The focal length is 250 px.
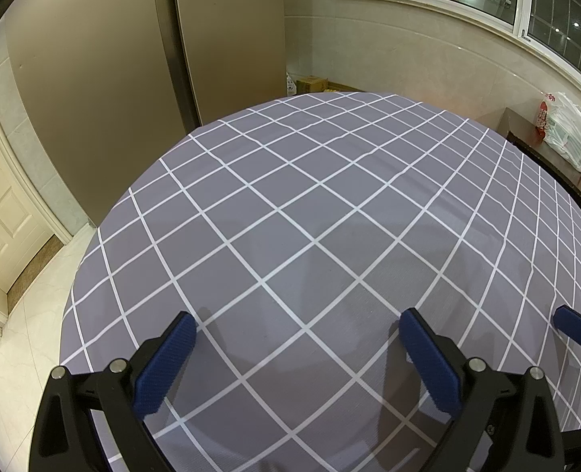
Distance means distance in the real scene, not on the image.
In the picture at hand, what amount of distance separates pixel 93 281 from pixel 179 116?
26.97 inches

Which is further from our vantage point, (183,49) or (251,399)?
(183,49)

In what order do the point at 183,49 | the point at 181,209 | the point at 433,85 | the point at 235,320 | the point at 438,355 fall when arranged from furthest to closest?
the point at 433,85 > the point at 183,49 > the point at 181,209 > the point at 235,320 > the point at 438,355

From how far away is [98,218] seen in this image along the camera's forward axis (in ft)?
1.939

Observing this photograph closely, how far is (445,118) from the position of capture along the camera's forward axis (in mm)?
253

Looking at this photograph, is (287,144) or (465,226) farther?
(287,144)

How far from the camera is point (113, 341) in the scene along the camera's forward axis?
4.05 inches

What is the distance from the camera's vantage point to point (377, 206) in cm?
15.6

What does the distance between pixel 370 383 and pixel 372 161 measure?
161mm

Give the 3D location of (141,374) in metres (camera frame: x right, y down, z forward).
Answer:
(-0.049, 0.045, 0.060)

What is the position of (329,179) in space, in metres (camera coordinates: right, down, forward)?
(0.028, -0.040, 0.171)

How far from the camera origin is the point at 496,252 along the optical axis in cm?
12.9

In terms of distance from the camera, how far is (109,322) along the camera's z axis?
109 millimetres

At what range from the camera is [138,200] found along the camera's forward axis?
0.168 meters

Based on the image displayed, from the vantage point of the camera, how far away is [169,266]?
13.2 cm

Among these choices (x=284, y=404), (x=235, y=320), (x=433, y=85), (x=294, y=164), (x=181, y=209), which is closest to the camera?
(x=284, y=404)

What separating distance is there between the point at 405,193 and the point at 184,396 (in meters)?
0.184

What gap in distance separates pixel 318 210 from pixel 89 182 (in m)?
0.700

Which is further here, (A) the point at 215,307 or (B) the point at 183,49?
(B) the point at 183,49

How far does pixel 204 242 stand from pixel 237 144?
0.105m

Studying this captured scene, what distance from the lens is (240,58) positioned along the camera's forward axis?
26.28 inches

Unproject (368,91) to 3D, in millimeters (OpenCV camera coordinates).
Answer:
(390, -733, 1050)

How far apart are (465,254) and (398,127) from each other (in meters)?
0.158
